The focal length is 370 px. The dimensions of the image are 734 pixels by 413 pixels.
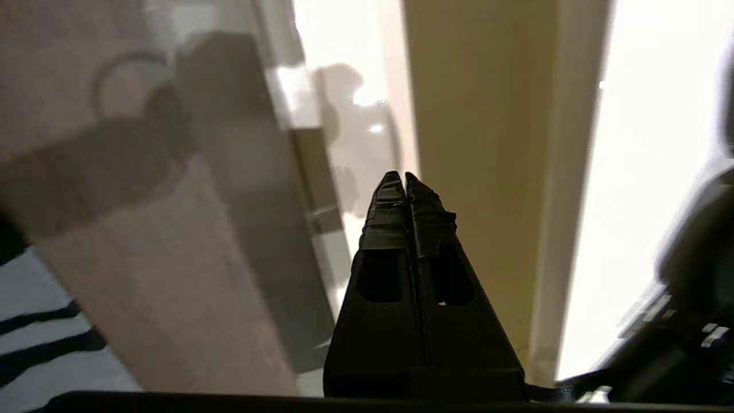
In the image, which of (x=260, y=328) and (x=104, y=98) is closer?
(x=104, y=98)

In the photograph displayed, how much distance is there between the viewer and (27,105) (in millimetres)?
421

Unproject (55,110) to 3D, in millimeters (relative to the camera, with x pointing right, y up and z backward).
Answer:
(-366, 115, -430)

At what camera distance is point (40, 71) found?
1.346 feet

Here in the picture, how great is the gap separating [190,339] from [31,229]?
27.7cm

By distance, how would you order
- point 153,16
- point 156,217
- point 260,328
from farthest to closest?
point 260,328 → point 156,217 → point 153,16

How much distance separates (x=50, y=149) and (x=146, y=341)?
1.080ft

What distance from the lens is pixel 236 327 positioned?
638 mm

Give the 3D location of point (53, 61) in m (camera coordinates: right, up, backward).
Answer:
(-0.350, 0.164, -0.409)

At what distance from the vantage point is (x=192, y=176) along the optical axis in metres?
0.502

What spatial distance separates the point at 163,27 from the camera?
41.9cm

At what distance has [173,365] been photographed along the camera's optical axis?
63.9 centimetres

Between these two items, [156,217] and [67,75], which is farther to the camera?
[156,217]

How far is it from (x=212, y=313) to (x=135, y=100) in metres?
0.347

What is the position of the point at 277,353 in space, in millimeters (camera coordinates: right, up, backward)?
(-168, -268, -689)

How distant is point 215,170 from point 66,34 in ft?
0.689

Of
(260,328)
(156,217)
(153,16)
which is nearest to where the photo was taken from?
(153,16)

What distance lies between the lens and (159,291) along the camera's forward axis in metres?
0.567

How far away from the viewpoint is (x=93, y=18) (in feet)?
1.314

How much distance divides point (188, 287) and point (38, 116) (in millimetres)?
293

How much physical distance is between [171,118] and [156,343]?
0.381 m

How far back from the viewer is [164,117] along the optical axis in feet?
1.512

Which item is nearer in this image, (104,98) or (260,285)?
(104,98)
